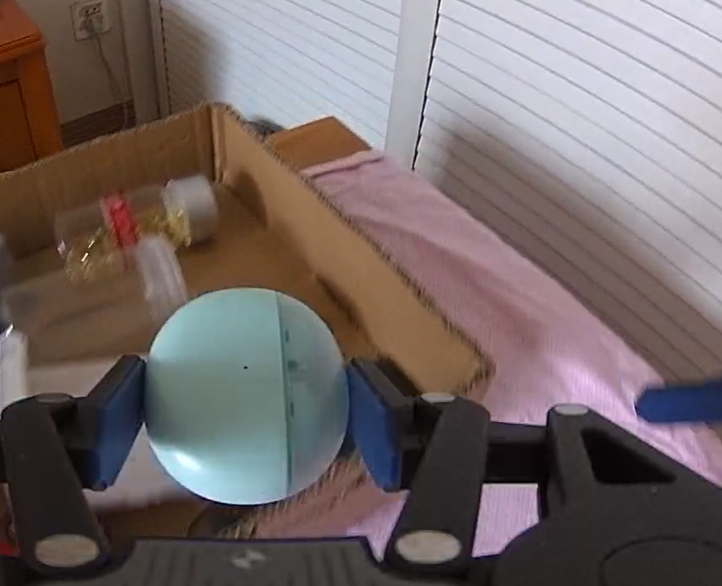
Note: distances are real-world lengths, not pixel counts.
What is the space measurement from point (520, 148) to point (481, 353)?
40.0 cm

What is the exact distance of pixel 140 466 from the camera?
227mm

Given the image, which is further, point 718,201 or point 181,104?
point 181,104

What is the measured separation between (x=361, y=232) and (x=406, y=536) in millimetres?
231

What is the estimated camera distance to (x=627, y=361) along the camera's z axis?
35.1cm

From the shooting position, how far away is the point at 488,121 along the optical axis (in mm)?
610

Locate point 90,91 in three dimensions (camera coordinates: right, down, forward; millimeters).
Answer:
(-604, -452, 1235)

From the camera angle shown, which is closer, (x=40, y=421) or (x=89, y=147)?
(x=40, y=421)

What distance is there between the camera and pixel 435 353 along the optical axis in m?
0.273

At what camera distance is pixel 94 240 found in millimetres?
307

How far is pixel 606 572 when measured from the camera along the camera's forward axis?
60mm

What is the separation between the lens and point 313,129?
484mm

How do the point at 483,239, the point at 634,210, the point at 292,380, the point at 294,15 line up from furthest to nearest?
the point at 294,15 > the point at 634,210 > the point at 483,239 > the point at 292,380

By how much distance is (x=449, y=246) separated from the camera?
40.2 cm

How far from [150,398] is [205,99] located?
3.784ft

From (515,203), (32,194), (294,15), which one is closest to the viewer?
(32,194)

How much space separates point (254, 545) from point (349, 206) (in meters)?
0.364

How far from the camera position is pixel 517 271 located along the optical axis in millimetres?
395

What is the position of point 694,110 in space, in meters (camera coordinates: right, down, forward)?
(0.276, -0.135, 0.429)

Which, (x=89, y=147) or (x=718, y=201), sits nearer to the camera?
(x=89, y=147)

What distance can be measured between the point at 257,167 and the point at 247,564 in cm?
31.5

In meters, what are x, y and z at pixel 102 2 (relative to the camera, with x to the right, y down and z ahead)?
(-0.535, -0.616, 1.115)

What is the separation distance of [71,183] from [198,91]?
3.086 feet
